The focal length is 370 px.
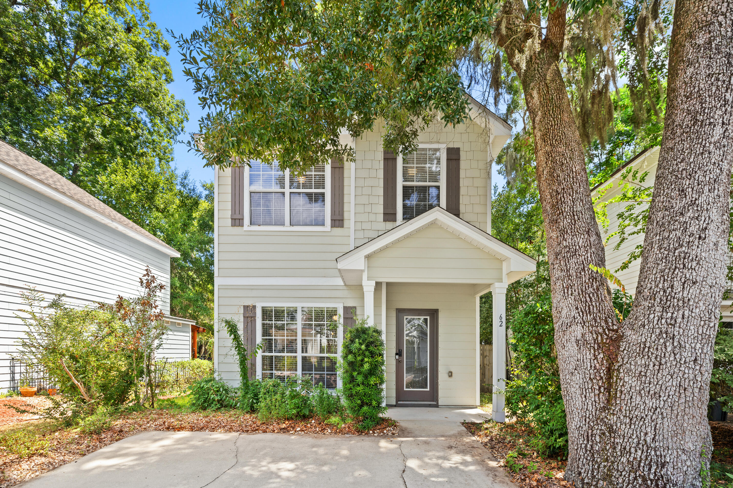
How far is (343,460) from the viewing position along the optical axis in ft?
15.0

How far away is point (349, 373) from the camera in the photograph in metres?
5.84

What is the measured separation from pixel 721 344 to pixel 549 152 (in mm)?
3268

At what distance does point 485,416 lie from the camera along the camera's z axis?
689cm

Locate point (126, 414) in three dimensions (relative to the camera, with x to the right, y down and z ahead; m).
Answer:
(-4.13, 2.94, 6.32)

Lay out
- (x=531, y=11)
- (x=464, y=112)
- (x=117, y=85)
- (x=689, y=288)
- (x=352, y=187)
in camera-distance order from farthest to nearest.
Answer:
(x=117, y=85) > (x=352, y=187) > (x=464, y=112) > (x=531, y=11) > (x=689, y=288)

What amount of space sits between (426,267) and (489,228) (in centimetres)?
221

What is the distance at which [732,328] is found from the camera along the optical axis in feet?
30.6

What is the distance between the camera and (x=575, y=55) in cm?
580

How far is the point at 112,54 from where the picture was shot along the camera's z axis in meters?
15.8

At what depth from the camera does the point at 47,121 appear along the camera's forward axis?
46.5 feet

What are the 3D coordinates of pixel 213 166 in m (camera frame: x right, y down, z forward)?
(-2.63, -1.34, 6.31)

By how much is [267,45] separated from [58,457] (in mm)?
6090

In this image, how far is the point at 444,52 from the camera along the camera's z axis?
4.81m

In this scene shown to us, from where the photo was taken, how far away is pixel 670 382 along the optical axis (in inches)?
132

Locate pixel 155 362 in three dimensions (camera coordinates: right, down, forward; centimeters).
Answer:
(-413, 232, 718)

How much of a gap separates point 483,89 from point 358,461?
5.96 metres

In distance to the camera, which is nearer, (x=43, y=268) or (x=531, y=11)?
(x=531, y=11)

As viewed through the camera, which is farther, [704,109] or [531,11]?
[531,11]

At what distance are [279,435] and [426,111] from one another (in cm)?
626

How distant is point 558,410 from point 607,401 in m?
0.93

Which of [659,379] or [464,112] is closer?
[659,379]

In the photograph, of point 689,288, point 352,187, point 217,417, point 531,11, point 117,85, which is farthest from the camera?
point 117,85
